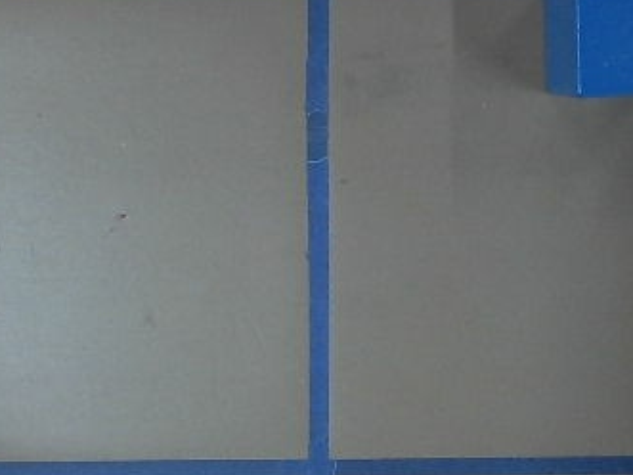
[request] So is the spot at pixel (326, 353) further from the camera than 19 centimeters, would you say?
[A] Yes
[B] No
[reply] A
[request] Give the 3D distance separating the spot at pixel (326, 353) and the spot at pixel (134, 261).
[A] 10.3 centimeters
[B] 20.5 centimeters
[C] 40.6 centimeters
[reply] A
[request] How far is the spot at pixel (479, 133) away from the spot at pixel (318, 435)?
[A] 4.5 centimeters
[B] 8.7 centimeters
[C] 16.9 centimeters
[reply] C
[request] Please tell me the depth of the spot at pixel (167, 460) as seen from the camera.
[A] 30.3 centimeters
[B] 20.5 centimeters
[C] 44.6 centimeters
[D] 13.9 centimeters
[reply] C
[request] How far away from the viewer does the spot at pixel (303, 100) sit?
[A] 129.9 centimeters
[B] 23.2 centimeters
[C] 73.2 centimeters
[D] 41.2 centimeters
[reply] D
